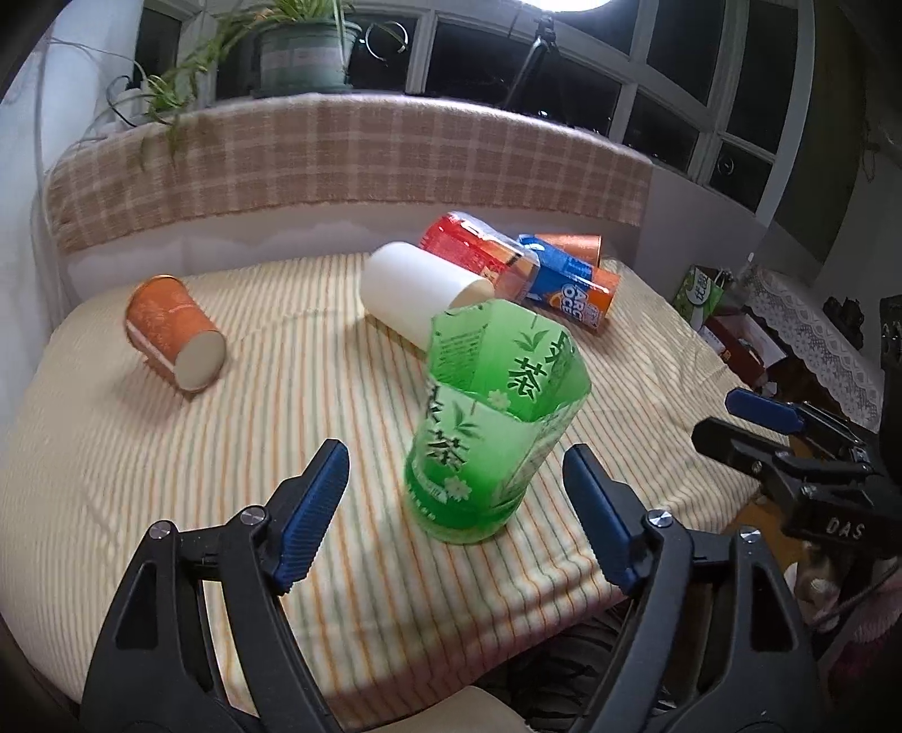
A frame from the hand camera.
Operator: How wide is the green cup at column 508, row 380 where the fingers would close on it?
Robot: Approx. 49 millimeters.
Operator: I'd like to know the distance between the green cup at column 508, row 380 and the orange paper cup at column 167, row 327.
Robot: Approx. 229 millimeters.
